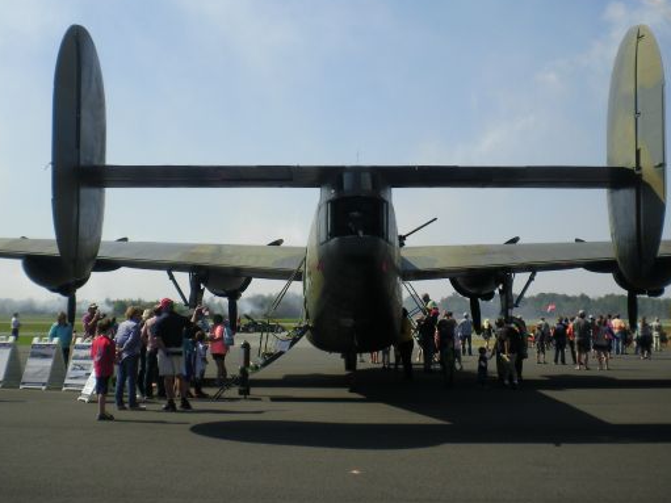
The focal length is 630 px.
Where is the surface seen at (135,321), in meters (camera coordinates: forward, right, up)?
(12.05, -3.77, -1.32)

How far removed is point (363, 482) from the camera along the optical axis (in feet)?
21.1

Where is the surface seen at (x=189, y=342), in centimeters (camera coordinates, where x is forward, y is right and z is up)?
(1392, -319, -198)

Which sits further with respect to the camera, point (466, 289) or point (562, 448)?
point (466, 289)

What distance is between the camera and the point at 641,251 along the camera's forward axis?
30.9ft

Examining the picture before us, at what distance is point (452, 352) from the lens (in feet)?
54.0

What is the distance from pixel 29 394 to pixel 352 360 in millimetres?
7408

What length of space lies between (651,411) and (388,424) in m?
5.01

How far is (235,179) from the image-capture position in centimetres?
946

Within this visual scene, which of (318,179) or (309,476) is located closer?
(309,476)

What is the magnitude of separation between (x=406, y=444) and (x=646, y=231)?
15.4ft

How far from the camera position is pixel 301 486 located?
6243mm

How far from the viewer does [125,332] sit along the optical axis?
12.0 m

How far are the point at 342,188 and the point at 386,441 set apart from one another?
4.52 m

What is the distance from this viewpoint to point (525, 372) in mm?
20976

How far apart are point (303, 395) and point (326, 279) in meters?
3.81

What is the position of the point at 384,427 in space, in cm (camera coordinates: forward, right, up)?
(989, 76, -275)

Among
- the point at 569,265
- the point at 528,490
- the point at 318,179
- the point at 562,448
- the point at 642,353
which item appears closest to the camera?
the point at 528,490

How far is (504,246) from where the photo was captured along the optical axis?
21599 millimetres

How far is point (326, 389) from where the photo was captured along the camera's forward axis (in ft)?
51.5

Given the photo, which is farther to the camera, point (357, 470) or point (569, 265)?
point (569, 265)

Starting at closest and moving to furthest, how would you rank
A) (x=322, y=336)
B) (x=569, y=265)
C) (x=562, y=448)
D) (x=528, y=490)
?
(x=528, y=490)
(x=562, y=448)
(x=322, y=336)
(x=569, y=265)

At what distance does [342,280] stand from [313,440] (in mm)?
3357
